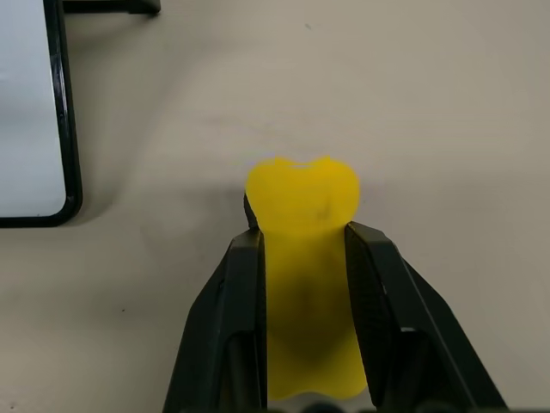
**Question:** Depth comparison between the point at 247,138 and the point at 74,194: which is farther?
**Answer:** the point at 247,138

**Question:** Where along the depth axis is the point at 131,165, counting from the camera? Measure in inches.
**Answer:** 4.4 inches

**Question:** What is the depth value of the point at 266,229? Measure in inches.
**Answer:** 3.8 inches

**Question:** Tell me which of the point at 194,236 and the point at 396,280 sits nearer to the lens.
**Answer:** the point at 396,280

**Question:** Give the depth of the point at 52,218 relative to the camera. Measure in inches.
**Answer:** 3.9 inches

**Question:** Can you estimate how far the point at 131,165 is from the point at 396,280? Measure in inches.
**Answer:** 3.5 inches

